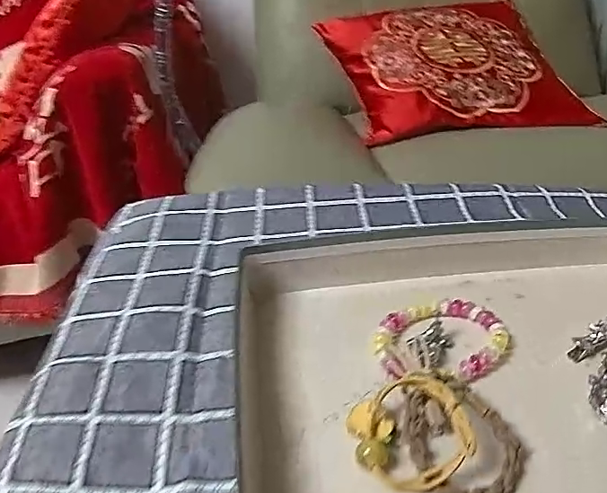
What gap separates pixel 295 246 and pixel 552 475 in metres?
0.187

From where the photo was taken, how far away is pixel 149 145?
0.817 m

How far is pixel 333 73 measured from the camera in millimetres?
1085

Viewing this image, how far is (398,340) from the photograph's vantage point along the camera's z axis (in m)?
0.282

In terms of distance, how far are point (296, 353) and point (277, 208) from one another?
0.584 ft

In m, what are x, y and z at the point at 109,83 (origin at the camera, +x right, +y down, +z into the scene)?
(-0.290, -0.257, 0.783)

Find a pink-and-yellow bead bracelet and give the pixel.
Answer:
(453, 307)

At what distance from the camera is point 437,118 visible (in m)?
0.840

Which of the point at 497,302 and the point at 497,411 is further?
the point at 497,302

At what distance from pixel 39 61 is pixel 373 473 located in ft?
3.111

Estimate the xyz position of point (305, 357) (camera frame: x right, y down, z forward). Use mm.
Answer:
(1, 57, 279)

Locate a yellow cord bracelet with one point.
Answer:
(383,431)

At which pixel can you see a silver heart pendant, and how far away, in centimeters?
[604, 394], 23.1 centimeters

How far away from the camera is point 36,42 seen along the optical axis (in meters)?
0.885

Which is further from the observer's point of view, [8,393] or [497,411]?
[8,393]

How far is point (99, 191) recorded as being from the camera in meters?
0.825

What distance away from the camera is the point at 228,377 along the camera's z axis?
27.7 centimetres

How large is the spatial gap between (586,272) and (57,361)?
0.333 meters

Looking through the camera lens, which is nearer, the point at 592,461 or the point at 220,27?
the point at 592,461

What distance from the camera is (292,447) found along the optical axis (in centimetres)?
22.9
